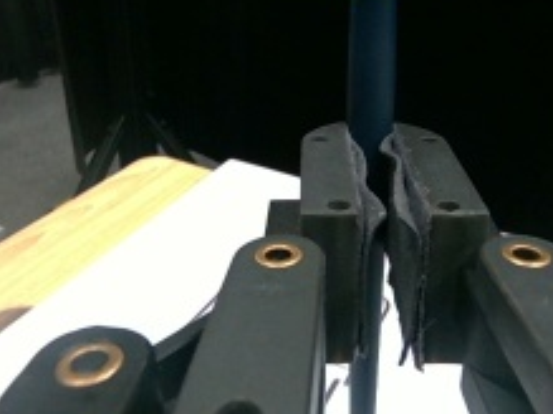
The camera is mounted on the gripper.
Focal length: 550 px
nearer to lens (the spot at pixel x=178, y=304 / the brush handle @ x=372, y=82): The brush handle @ x=372, y=82
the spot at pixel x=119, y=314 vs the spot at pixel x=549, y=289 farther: The spot at pixel x=119, y=314
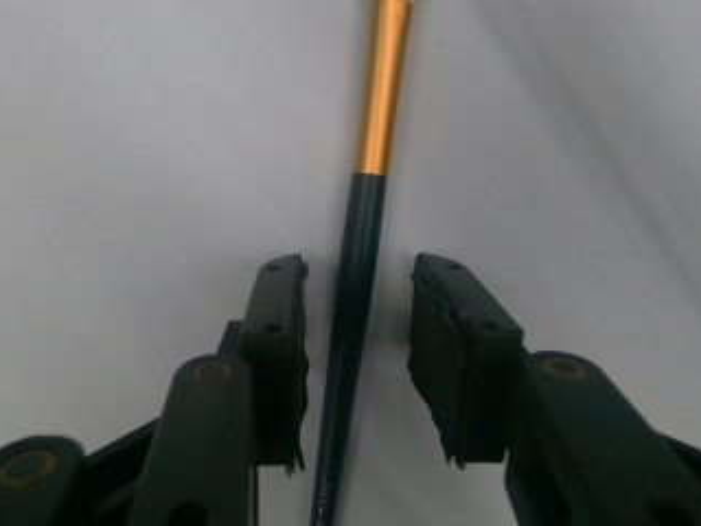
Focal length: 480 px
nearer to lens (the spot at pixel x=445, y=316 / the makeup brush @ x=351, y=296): The spot at pixel x=445, y=316
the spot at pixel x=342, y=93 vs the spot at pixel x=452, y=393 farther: The spot at pixel x=342, y=93
